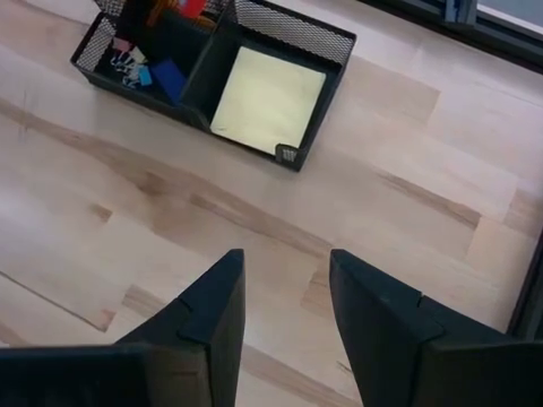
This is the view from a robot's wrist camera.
Prompt: I need to center on the organizer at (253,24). Shift left or right? Format: JSON
Response: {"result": "left"}

Prompt: remaining TCP advance to the organizer (inches)? Format: JSON
Response: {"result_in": 10.2}

